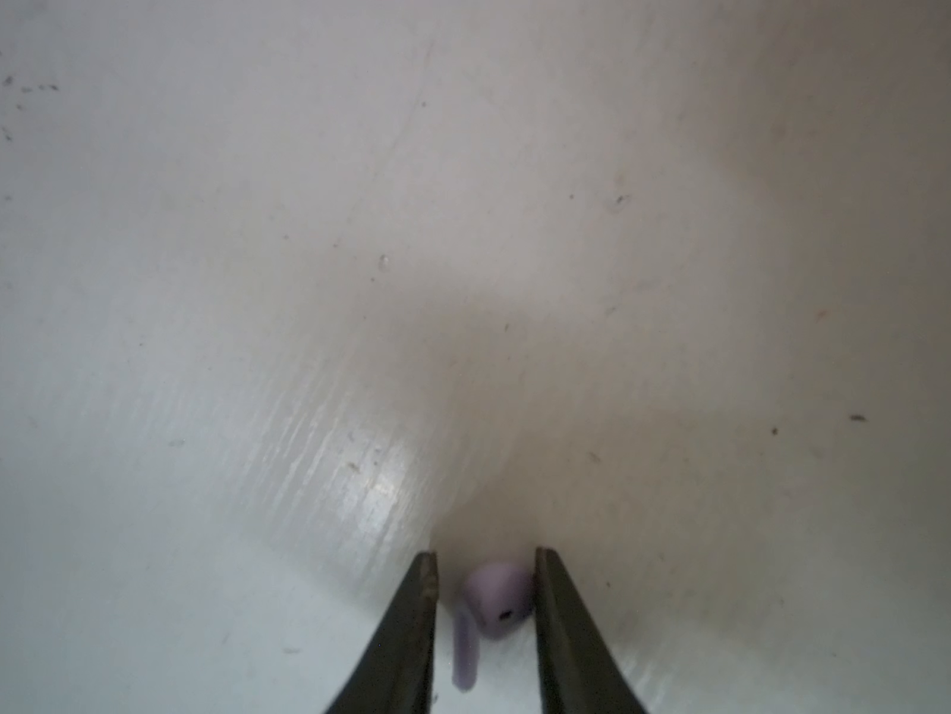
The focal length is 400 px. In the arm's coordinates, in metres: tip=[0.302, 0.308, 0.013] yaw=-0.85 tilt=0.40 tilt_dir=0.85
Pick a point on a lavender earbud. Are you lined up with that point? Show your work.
Lavender earbud: at (496, 596)
Spot straight below the gripper: (481, 567)
Offset right in the picture ~ 0.005 m
Offset up in the picture ~ -0.005 m
Picture right, in the arm's axes = (cos(yaw), sin(yaw)) = (cos(-0.85), sin(-0.85)) = (0.660, -0.751)
Picture up, in the arm's axes = (-sin(yaw), cos(yaw)) = (0.751, 0.660)
Move = offset right * picture right + offset up * picture up = 0.005 * (0.660, -0.751) + (-0.005) * (0.751, 0.660) = (0.000, -0.007) m
Goal = tip + move = (0.302, 0.308) + (0.000, -0.007) = (0.302, 0.301) m
Length of the move = sqrt(0.000**2 + (-0.007)**2) = 0.007 m
Lined up (within 0.02 m)? 0.007 < 0.02, so yes
